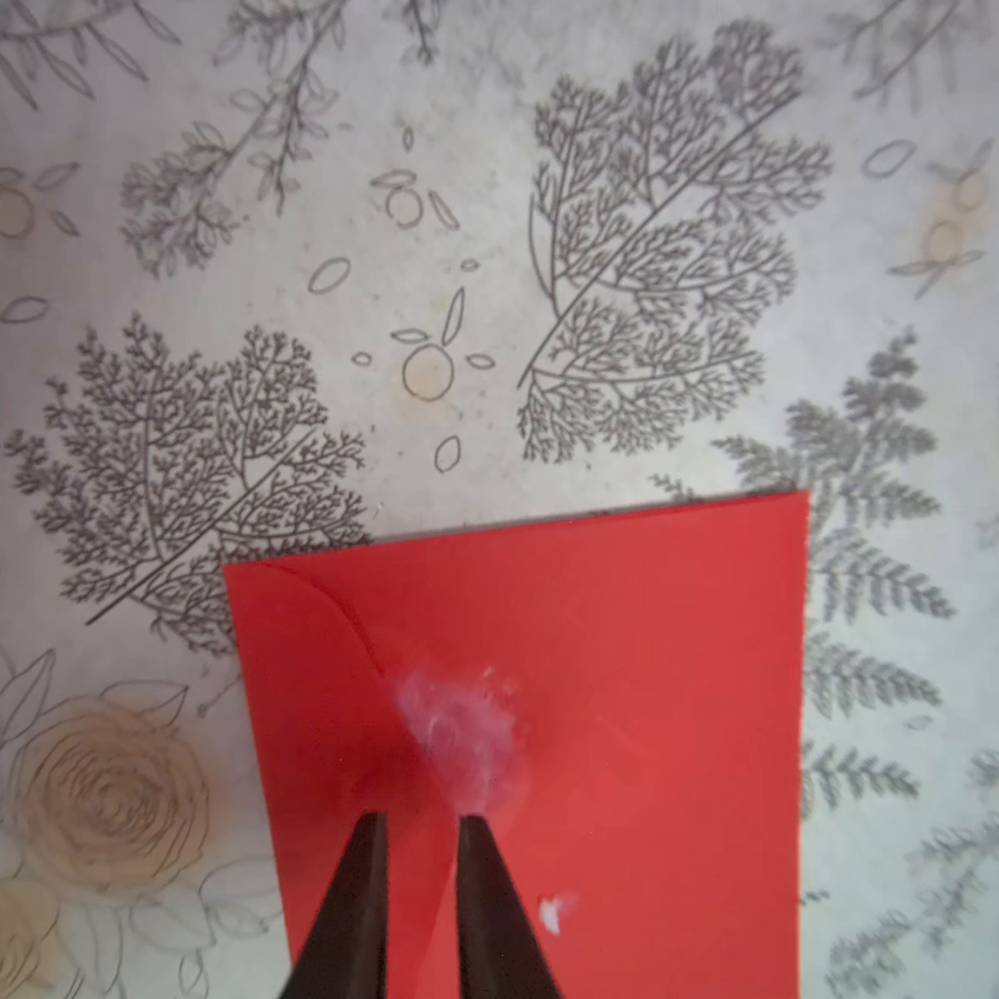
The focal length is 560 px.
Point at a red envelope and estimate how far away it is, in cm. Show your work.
Pixel: (553, 678)
Opposite edges: (267, 803), (798, 744)
Size in the image = √((798 - 267)² + (803 - 744)²) = 534 px
True size ≈ 10.6 cm
Distance = focal length × true size / size in the image = 560 × 10.6 / 534 = 11.1 cm
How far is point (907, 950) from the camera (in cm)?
12.3
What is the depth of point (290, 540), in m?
0.10
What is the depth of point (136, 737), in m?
0.10
